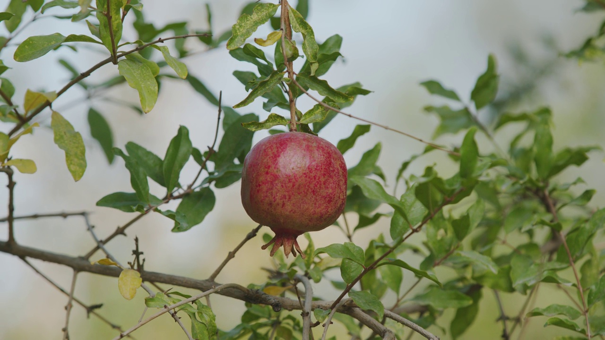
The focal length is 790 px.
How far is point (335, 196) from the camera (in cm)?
60.5
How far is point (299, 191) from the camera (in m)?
0.589
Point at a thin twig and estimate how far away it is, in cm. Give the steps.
Location: (90, 71)
Endpoints: (8, 133), (206, 33)
Size in pixels = √((206 − 8)² + (133 − 33)²) = 222 px
Actual size ≈ 17.5 cm
Depth = focal length × actual size ÷ size in pixels = 790 × 17.5 ÷ 222 = 62.3 cm
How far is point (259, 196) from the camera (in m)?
0.591
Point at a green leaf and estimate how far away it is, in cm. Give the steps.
Location: (69, 144)
Endpoints: (55, 111), (82, 176)
Size in pixels = √((82 − 55)² + (176 − 111)²) = 70 px
Actual size ≈ 5.5 cm
Depth = focal length × actual size ÷ size in pixels = 790 × 5.5 ÷ 70 = 62.1 cm
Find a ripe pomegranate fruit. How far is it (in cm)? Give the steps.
Location: (293, 186)
Endpoints: (272, 255), (304, 133)
Size in pixels = √((304 − 272)² + (255 − 133)²) = 126 px
Actual size ≈ 9.5 cm
Depth = focal length × actual size ÷ size in pixels = 790 × 9.5 ÷ 126 = 59.6 cm
